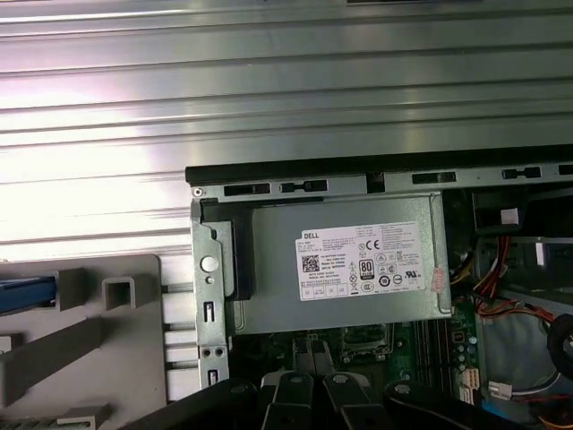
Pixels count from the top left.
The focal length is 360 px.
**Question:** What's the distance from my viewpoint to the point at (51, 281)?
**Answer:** 31.9 centimeters.

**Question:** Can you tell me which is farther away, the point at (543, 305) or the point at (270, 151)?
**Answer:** The point at (270, 151).

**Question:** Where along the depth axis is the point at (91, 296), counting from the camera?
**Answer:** 36.0 centimeters.

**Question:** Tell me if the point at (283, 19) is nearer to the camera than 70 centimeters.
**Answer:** Yes.

